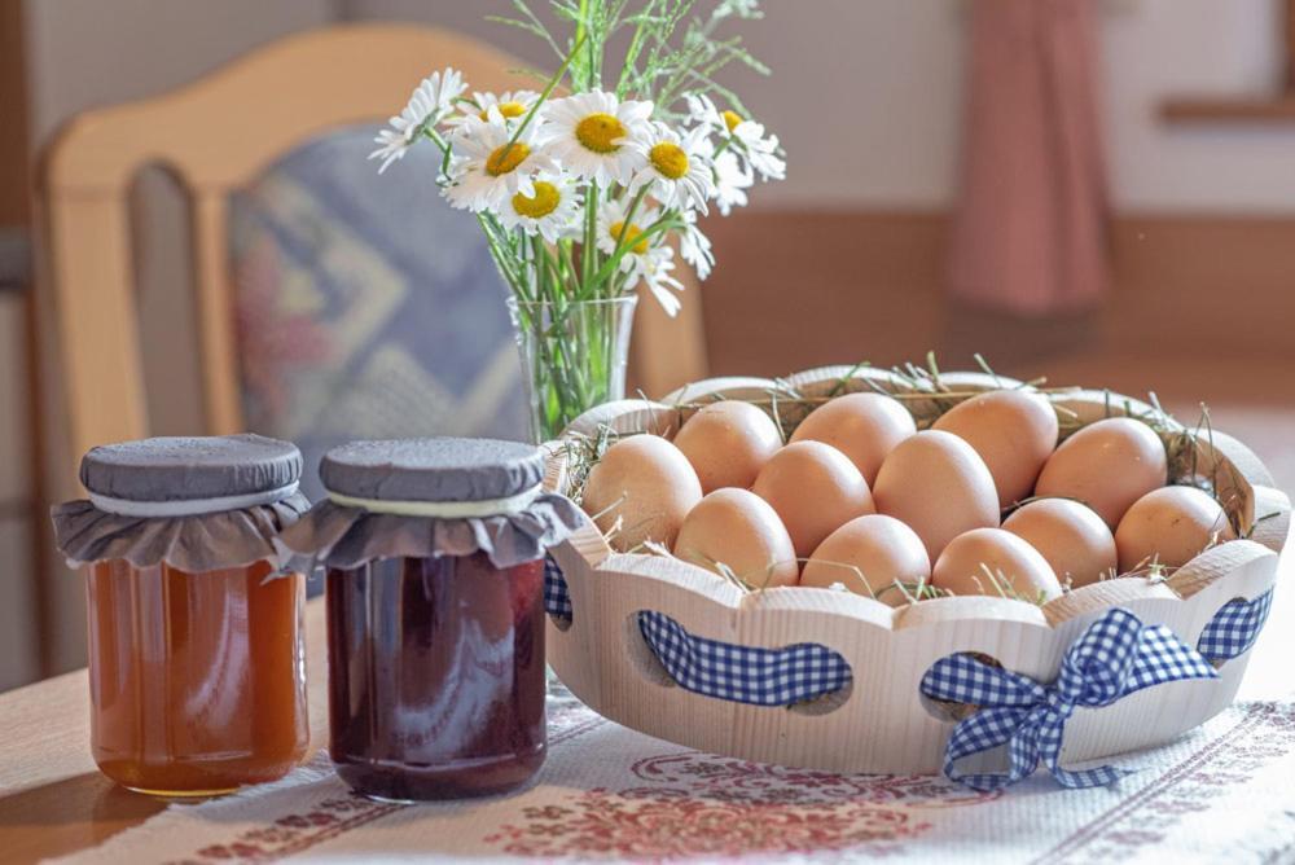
> Can you tell how far the gingham bow is from the camera in millimeters?
That's 1001 mm.
> Let me check the distance from the jar lid @ x=431, y=469 to the gray fabric jar cover @ x=435, y=484. [millimeters]
My estimate is 6 mm.
> how far is the gingham bow @ x=1049, y=706 from the patterned chair cushion @ x=368, y=304 in real life
[millimeters]
863 mm
> Which object lies further away from the lens, the patterned chair cushion or the jar lid @ x=431, y=469?
The patterned chair cushion is deeper.
> Can you estimate how far point x=506, y=245 is from point x=368, y=393 in millimeters?
Just about 592 mm.
> Estimate the camera's range to the gray fabric jar cover @ x=435, y=484. [millimeters]
Roughly 961 mm from the viewpoint.
